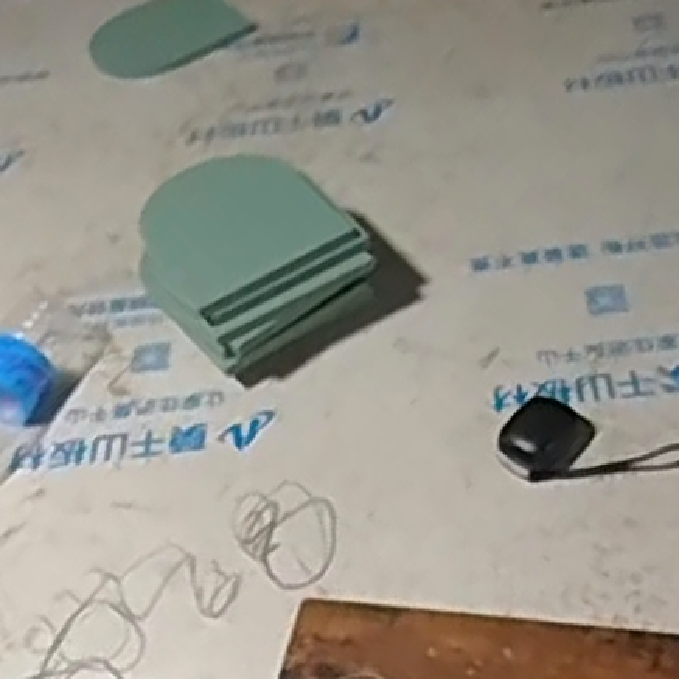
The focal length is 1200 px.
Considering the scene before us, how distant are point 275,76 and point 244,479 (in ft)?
1.860

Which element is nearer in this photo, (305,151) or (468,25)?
(305,151)

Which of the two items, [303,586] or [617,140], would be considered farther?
[617,140]

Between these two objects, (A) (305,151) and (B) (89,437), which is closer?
(B) (89,437)

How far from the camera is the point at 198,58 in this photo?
140.8 centimetres

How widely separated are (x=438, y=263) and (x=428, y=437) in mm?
206

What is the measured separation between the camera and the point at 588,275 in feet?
3.453

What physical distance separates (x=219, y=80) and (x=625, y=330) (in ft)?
1.909

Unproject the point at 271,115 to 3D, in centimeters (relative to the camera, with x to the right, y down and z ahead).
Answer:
(-7.3, -24.2, 130.6)

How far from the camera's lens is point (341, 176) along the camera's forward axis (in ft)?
3.902

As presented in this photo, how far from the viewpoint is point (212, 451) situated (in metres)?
0.984

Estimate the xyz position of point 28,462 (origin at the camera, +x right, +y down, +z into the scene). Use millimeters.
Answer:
(-256, 102, 1019)

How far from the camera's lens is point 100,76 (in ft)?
4.597

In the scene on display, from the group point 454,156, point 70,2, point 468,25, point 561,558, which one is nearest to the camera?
point 561,558

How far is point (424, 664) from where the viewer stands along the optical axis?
0.813m

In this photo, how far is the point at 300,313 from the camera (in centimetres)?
99.8

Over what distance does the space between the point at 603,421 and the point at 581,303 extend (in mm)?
136

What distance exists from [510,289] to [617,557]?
11.37 inches

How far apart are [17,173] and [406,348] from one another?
521mm

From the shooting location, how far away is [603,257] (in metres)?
1.065

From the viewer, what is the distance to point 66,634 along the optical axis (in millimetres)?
882

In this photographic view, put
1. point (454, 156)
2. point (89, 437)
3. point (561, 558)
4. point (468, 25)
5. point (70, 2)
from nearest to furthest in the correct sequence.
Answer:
point (561, 558) → point (89, 437) → point (454, 156) → point (468, 25) → point (70, 2)

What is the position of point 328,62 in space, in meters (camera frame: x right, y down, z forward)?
(-0.011, -0.309, 1.346)
